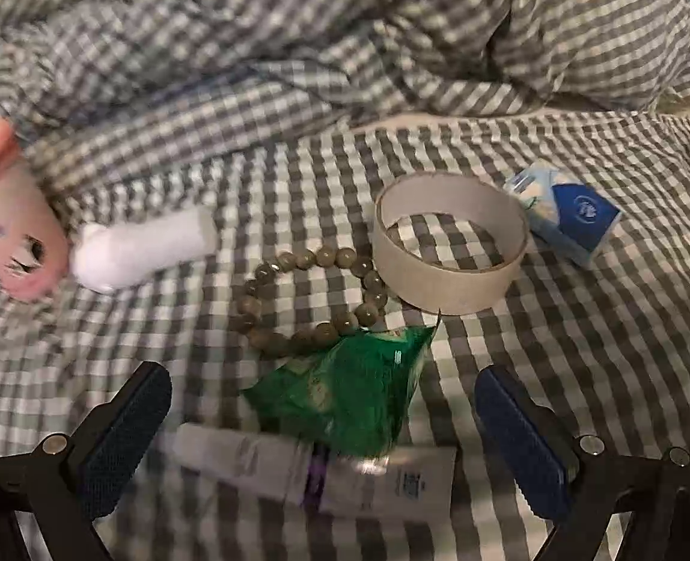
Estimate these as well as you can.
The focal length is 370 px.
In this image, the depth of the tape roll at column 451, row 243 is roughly 20.4 cm.
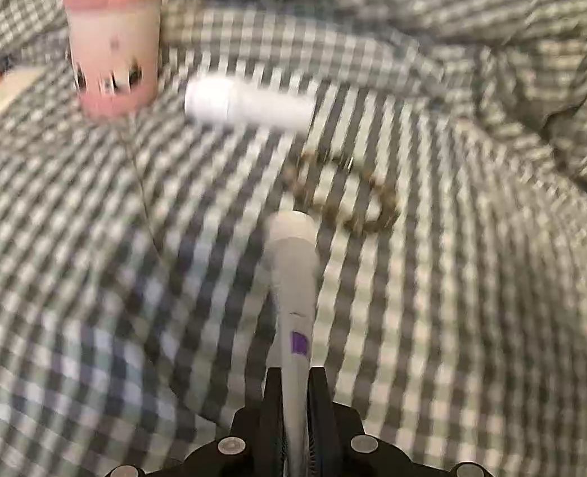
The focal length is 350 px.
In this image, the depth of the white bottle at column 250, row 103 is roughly 23.8 cm.
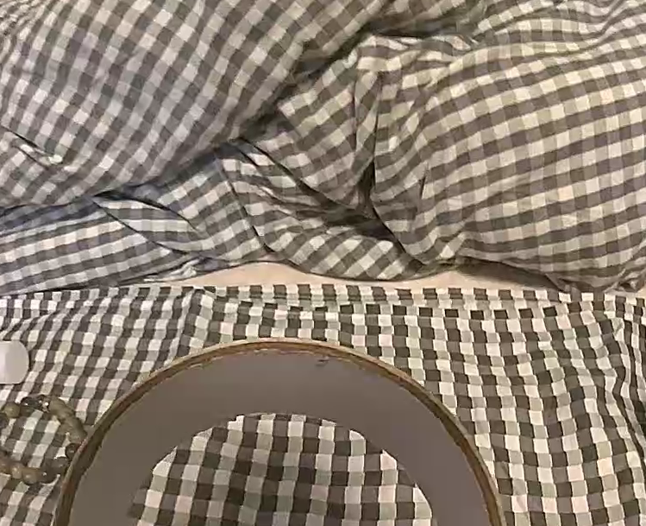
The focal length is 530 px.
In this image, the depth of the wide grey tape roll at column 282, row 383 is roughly 11.5 cm.
